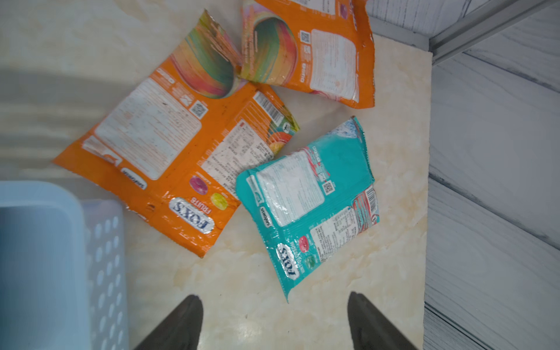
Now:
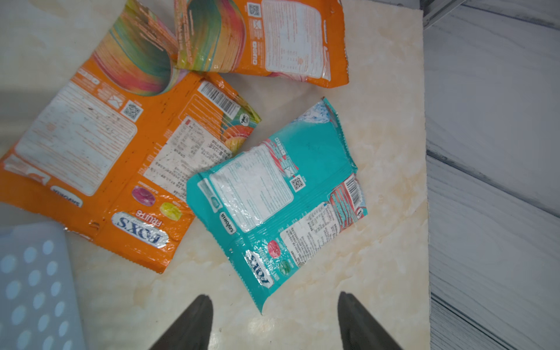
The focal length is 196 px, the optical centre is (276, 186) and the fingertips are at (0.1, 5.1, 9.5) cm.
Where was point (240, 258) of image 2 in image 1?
[273, 250]
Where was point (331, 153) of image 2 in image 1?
[357, 165]
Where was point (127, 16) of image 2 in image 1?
[201, 28]
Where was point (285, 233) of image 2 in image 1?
[314, 230]
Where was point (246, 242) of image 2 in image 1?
[281, 235]
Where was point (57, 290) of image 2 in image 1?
[117, 262]
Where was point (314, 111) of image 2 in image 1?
[345, 127]
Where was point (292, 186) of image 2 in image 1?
[323, 189]
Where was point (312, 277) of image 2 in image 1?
[328, 275]
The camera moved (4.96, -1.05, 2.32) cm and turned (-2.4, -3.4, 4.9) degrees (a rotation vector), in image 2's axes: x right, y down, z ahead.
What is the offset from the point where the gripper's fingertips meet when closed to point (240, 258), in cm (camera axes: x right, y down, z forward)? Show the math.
Match in image 1: (273, 250)
Lens distortion: small
Without the rotation = (273, 250) rotated by (2.4, 3.4, -4.9) degrees = (290, 241)
Parallax in x = 290 - 240 = 50 px
Pixels from centre = 290 - 276 = 14 px
Depth = (focal length × move right - pixels from centre × move ahead) / parallax = (196 × 4.96 - 14 × 2.32) / 50 = (972.16 - 32.48) / 50 = 939.68 / 50 = 18.8 cm
Right of the camera ≈ -3.5 cm
Down from the camera ≈ 6.4 cm
Offset = (right, down, depth) - fingertips = (-3.5, 6.4, 18.8) - (0.1, 5.1, 9.5) = (-3.6, 1.3, 9.3) cm
Would the fingertips close on that exact spot? no
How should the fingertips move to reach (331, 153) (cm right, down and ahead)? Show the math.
Match in image 1: (357, 165)
Lens distortion: small
Without the rotation = (357, 165) rotated by (2.4, 3.4, -4.9) degrees = (369, 148)
Parallax in x = 369 - 331 = 38 px
Pixels from centre = 369 - 276 = 93 px
Depth = (focal length × move right - pixels from centre × move ahead) / parallax = (196 × 4.96 - 93 × 2.32) / 38 = (972.16 - 215.76) / 38 = 756.4 / 38 = 19.9 cm
Right of the camera ≈ 5.6 cm
Down from the camera ≈ -3.1 cm
Offset = (right, down, depth) - fingertips = (5.6, -3.1, 19.9) - (0.1, 5.1, 9.5) = (5.5, -8.2, 10.4) cm
Would the fingertips close on that exact spot? no
